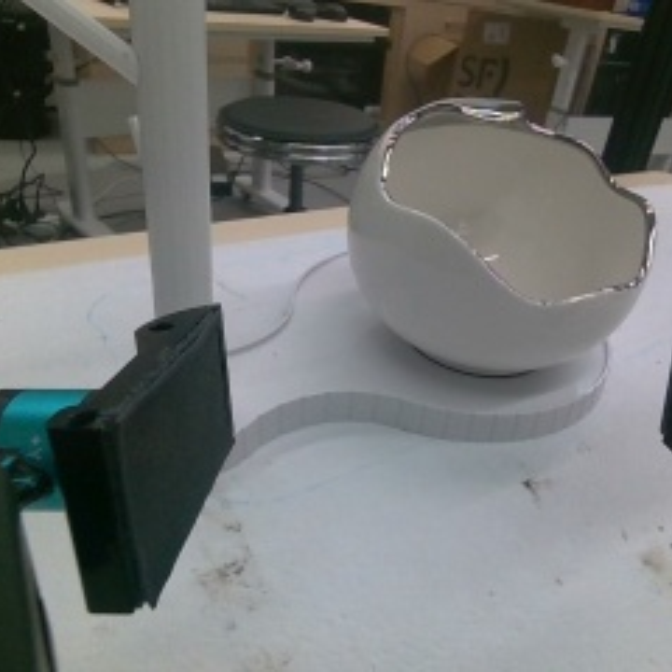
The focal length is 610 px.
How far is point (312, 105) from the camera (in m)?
1.24
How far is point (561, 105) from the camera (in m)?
2.21
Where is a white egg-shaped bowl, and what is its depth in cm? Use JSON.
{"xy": [505, 239], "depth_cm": 32.6}
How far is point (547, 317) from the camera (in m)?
0.23
